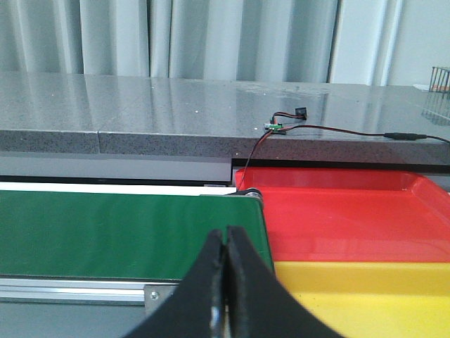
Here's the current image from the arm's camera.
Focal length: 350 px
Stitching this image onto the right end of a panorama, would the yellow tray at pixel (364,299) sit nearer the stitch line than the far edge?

No

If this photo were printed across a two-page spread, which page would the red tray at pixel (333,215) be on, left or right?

Right

